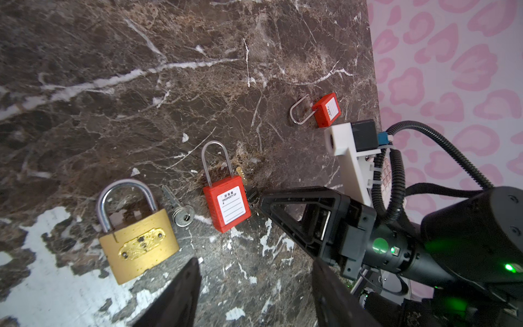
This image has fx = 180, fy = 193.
Ranking the objects by how close they appear to the image's bottom edge, closest first, does the brass padlock at 137,247 rank above the red padlock at 226,196?
=> Yes
Suppose a robot labels objects in order along a horizontal pass, and the red padlock at 226,196 gets a later label than the brass padlock at 137,247. Did it start at the right or left?
=> Left
To tow the brass padlock at 137,247 closer to the centre of the photo, which side of it should the rope be tied to, right or left?
=> Right
Is the horizontal gap from the small silver key at 182,218 to the left edge bigger than half the image width?
=> No
